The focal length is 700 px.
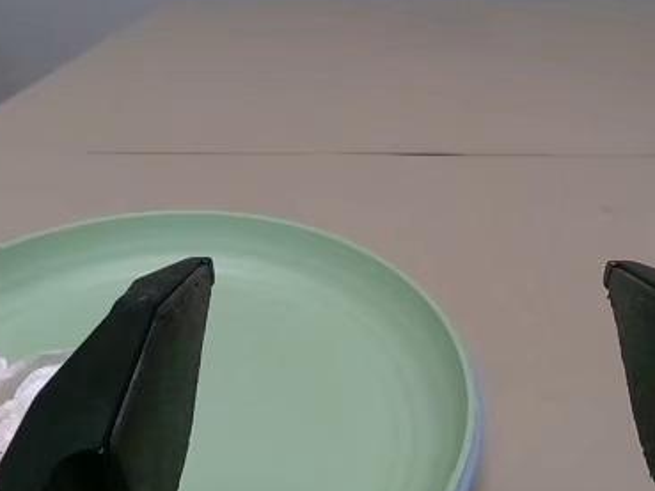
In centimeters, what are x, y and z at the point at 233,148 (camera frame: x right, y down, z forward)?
(-6.3, -6.6, 46.3)

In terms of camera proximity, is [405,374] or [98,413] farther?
[405,374]

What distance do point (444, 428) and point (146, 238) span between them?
15.4 cm

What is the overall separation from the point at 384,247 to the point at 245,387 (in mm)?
125

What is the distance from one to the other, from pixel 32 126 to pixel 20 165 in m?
0.08

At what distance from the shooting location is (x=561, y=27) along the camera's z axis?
779 mm

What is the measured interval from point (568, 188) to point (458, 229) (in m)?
0.09

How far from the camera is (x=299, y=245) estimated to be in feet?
0.92

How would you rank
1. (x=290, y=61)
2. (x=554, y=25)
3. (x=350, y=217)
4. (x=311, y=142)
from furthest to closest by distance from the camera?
1. (x=554, y=25)
2. (x=290, y=61)
3. (x=311, y=142)
4. (x=350, y=217)

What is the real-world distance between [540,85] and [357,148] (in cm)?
20.8

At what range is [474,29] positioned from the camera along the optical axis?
2.568 feet

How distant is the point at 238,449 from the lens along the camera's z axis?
21.0 cm

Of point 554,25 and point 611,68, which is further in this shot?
point 554,25

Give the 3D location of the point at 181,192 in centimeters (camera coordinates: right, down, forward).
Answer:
(-8.4, -3.1, 40.1)

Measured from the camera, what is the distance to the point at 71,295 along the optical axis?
274 millimetres

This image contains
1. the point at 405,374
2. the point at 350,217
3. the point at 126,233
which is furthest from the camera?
the point at 350,217

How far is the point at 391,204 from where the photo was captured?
378 mm

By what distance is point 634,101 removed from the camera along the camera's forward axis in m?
0.53

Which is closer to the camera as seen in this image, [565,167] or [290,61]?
[565,167]

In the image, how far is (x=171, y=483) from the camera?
9.6 cm

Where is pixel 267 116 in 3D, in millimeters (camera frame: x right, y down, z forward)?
(-46, -98, 518)

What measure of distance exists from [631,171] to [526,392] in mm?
220

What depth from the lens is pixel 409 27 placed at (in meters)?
0.79
